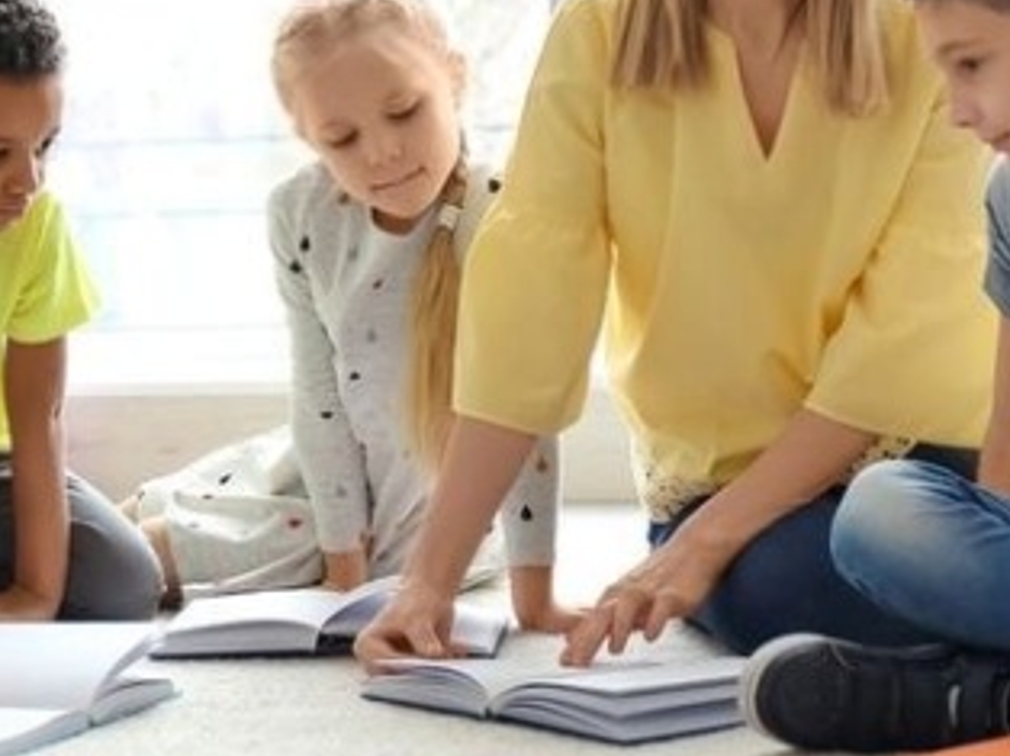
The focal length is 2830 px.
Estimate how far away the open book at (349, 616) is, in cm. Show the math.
Endpoints: (165, 623), (508, 621)
Real span ≈ 28.4 cm
Span in the image = √((508 - 165)² + (623 - 621)²) = 343 px
Distance from the camera = focal length · real span / span in the image = 2830 · 28.4 / 343 = 234.3 cm
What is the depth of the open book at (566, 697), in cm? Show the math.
Endpoints: (362, 695), (742, 673)
Real span ≈ 26.6 cm
Span in the image = √((742 - 362)² + (695 - 673)²) = 381 px
Distance from the camera = focal length · real span / span in the image = 2830 · 26.6 / 381 = 197.6 cm
